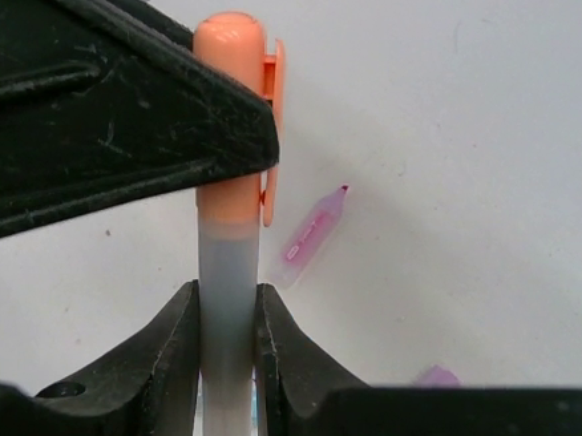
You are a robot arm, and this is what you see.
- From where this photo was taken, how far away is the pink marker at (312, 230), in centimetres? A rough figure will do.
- 43 centimetres
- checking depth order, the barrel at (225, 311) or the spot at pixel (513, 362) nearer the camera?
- the barrel at (225, 311)
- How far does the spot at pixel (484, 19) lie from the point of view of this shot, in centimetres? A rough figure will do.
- 52 centimetres
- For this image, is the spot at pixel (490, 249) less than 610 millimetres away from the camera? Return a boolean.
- true
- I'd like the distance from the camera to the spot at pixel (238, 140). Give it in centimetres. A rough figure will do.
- 10 centimetres
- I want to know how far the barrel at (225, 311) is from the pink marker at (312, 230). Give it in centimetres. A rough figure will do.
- 31 centimetres
